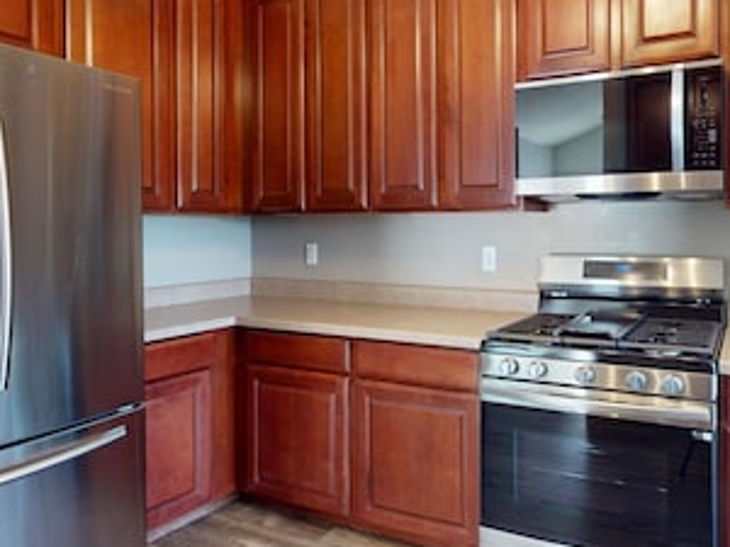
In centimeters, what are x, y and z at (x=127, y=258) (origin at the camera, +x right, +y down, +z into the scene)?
(-74, -4, 237)

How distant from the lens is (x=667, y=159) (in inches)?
79.6

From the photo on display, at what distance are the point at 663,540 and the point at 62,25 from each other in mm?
2683

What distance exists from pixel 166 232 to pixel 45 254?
132cm

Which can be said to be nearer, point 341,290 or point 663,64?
point 663,64

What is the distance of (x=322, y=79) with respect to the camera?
3.08 meters

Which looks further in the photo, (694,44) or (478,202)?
(478,202)

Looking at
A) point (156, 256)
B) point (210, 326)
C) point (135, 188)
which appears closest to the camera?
point (135, 188)

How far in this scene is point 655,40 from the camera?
7.00 ft

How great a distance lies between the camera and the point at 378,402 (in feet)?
8.33

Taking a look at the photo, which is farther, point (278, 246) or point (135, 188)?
point (278, 246)

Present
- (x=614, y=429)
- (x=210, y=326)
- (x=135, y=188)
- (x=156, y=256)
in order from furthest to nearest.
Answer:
(x=156, y=256)
(x=210, y=326)
(x=135, y=188)
(x=614, y=429)

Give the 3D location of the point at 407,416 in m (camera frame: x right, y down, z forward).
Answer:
(0.17, 0.53, 2.45)

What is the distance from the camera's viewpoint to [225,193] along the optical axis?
3281 mm

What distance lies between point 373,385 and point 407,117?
1103 mm

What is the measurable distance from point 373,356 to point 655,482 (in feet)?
3.74

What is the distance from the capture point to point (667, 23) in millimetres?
2106

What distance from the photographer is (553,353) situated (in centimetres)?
201

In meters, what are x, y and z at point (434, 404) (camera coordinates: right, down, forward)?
(0.26, 0.48, 2.38)

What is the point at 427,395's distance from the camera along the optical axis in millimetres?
2400

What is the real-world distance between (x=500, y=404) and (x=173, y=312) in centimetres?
169

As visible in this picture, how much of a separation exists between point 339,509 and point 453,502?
21.7 inches

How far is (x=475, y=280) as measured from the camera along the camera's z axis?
2957 mm
